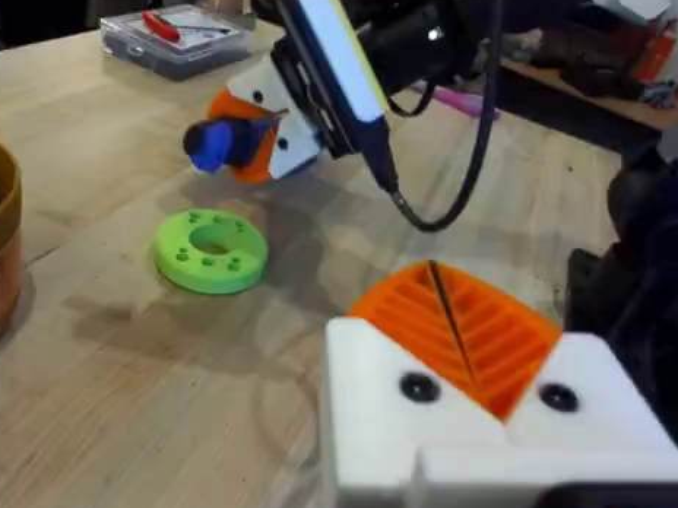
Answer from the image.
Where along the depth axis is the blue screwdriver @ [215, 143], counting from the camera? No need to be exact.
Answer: 45 centimeters
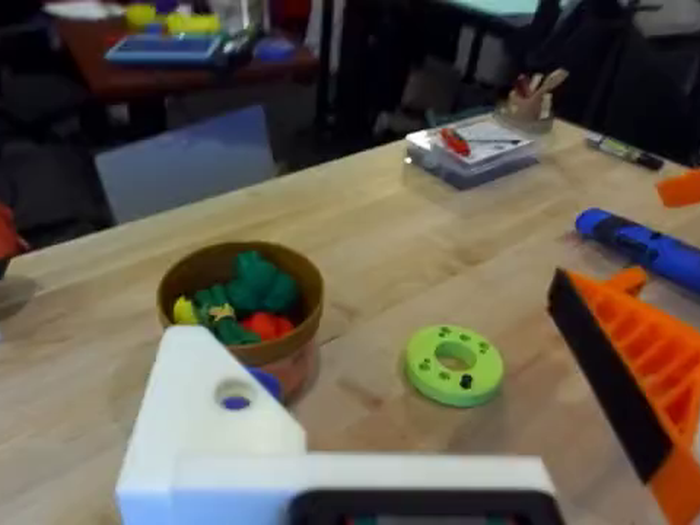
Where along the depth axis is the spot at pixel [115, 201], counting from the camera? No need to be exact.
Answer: 150 centimeters
